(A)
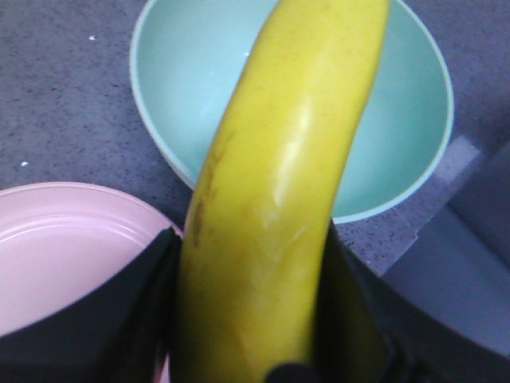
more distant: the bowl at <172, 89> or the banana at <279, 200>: The bowl.
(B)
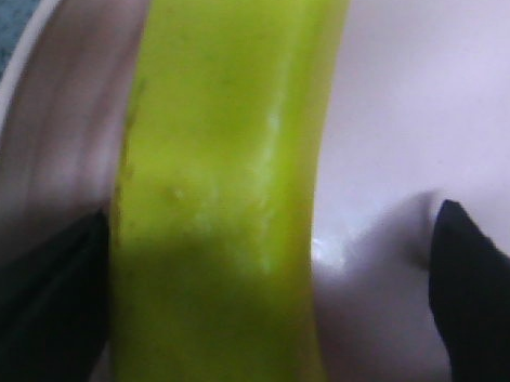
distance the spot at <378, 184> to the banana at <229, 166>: 2.3 inches.
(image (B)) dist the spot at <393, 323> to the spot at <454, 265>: 1.3 inches.
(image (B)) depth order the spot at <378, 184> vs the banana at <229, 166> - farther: The spot at <378, 184>.
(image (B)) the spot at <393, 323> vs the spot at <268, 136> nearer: The spot at <268, 136>.
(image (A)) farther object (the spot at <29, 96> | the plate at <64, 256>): The spot at <29, 96>.
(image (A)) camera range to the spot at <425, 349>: 2.6 inches.
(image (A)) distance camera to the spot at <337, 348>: 3.6 inches.
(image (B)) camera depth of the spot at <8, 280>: 3.3 inches.
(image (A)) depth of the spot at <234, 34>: 12.2 inches.
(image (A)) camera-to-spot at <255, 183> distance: 3.7 inches.
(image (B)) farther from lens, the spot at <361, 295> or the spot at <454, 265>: The spot at <361, 295>.
